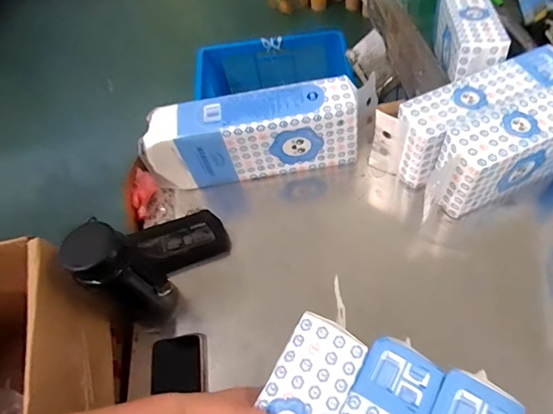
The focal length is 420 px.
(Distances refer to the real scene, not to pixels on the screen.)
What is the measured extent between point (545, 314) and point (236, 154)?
0.66m

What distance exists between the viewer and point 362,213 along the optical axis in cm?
89.2

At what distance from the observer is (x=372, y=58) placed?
1.16 metres

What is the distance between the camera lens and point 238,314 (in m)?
0.74

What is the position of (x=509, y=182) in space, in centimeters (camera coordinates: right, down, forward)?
(41.7, -4.4, 71.0)

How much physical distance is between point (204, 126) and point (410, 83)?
0.52 m

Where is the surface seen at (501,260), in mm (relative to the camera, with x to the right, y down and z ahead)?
(470, 111, 841)

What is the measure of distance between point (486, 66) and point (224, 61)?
1.05m

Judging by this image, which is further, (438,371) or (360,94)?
(360,94)

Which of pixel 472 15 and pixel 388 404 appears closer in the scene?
pixel 388 404

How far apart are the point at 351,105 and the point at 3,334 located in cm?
72.3

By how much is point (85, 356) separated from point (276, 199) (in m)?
0.43

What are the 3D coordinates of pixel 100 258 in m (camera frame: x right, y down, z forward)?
(-0.220, 0.064, 0.559)

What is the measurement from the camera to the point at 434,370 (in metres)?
0.48

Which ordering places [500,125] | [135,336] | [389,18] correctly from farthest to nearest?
1. [389,18]
2. [135,336]
3. [500,125]

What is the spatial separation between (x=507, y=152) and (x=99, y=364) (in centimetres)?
70.2

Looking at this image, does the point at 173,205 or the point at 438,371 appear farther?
the point at 173,205

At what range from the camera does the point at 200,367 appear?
67.7cm

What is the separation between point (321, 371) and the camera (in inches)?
19.37

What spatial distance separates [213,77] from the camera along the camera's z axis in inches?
61.23

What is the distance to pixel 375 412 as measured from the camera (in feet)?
1.54

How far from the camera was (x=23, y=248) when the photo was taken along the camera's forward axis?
2.024 ft

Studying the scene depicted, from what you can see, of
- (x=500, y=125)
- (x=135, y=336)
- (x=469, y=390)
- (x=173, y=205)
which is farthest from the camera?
(x=173, y=205)
